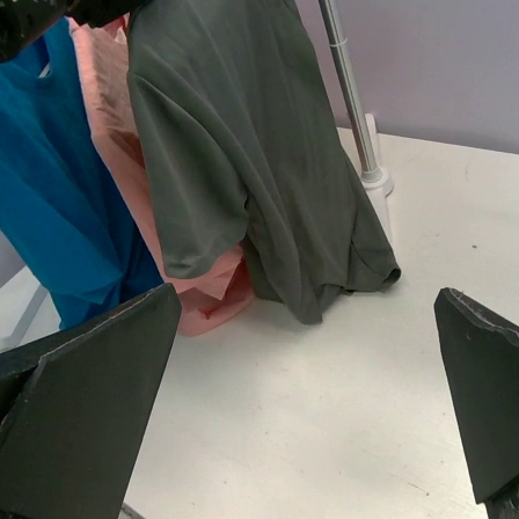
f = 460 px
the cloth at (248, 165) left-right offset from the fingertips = left 0.07 metres
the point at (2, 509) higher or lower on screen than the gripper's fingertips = lower
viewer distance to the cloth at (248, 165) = 0.42 metres
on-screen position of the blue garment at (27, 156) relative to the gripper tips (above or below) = above
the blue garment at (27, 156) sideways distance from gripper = left 0.29 metres
